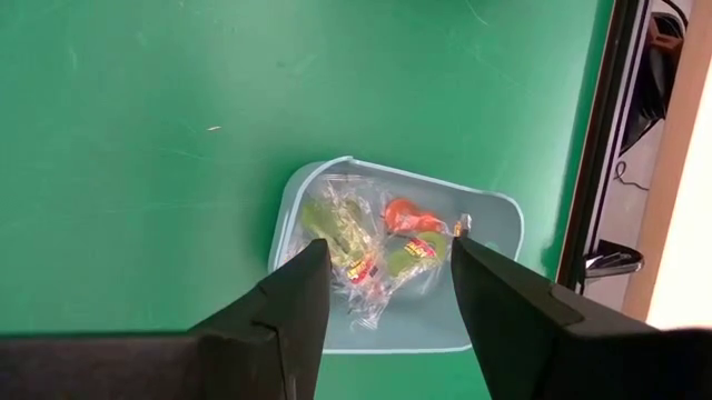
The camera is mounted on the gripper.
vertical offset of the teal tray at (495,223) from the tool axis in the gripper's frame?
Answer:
45 millimetres down
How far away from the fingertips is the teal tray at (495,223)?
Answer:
Roughly 158 millimetres
